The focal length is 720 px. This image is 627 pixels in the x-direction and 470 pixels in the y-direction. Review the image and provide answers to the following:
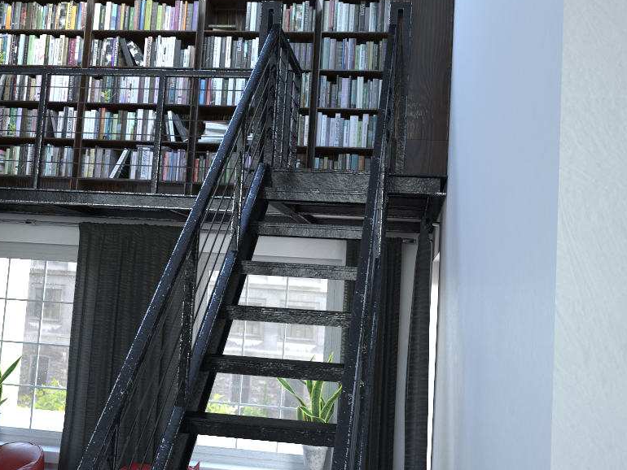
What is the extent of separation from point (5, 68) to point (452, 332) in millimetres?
3847

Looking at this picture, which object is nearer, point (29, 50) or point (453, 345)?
point (453, 345)

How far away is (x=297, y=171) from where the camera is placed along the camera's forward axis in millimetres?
3345

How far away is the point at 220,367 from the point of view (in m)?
2.48

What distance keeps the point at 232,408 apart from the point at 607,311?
508 centimetres

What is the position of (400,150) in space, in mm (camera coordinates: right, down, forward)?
(403, -395, 3351)

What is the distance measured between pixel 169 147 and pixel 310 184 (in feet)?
7.83

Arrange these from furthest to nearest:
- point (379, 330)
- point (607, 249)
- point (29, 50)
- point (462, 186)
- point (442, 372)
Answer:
point (29, 50) → point (379, 330) → point (442, 372) → point (462, 186) → point (607, 249)

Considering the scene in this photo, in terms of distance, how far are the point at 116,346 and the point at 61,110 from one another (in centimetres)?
195

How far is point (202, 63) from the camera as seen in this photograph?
5.41 meters

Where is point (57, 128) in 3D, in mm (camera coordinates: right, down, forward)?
(-1992, -833, 5569)

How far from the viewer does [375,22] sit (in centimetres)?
526

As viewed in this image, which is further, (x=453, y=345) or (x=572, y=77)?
(x=453, y=345)

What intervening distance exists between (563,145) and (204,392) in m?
2.00

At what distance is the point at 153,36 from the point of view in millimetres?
5587

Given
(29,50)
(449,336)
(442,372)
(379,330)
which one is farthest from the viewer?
(29,50)

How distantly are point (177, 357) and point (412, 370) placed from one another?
230cm

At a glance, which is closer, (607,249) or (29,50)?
(607,249)

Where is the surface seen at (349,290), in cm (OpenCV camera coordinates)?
(26, 41, 527)

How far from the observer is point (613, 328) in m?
0.74

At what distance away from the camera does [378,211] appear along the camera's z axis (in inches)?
110

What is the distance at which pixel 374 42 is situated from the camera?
17.8ft

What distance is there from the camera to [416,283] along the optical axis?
3.74m
